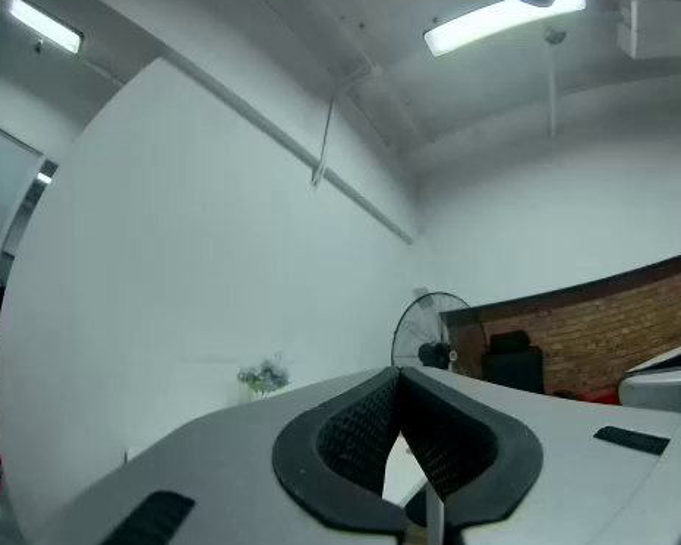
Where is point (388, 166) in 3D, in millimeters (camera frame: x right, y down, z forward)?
(433, -1024, 1945)

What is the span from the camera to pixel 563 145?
1310mm

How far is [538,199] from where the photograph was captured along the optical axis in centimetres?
144.7

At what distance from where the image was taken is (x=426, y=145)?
200.7 centimetres

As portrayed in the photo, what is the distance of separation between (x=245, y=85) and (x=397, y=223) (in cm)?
147.7

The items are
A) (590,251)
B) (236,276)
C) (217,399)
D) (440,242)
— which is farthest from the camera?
(440,242)

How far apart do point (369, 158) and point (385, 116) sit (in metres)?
0.63

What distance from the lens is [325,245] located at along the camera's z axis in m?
1.25

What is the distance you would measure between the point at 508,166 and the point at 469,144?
49.2 centimetres

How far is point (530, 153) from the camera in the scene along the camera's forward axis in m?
1.55

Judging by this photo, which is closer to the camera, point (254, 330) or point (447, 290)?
point (254, 330)

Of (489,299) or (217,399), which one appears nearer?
(217,399)

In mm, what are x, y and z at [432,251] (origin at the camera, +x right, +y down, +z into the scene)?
(915, -211, 2064)

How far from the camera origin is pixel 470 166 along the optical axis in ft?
6.53

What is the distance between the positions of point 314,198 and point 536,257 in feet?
5.98

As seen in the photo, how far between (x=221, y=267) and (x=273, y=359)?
407mm

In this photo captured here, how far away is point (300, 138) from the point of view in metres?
1.15

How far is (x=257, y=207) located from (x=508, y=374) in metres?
2.02

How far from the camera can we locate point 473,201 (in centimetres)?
188.7

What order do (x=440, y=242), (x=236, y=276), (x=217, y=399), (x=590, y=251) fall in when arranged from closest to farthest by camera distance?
(x=217, y=399) → (x=236, y=276) → (x=590, y=251) → (x=440, y=242)

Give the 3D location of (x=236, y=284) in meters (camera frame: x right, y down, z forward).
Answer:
(-0.400, 0.049, 0.845)

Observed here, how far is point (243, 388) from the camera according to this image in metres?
0.77

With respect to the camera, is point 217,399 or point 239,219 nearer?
point 217,399
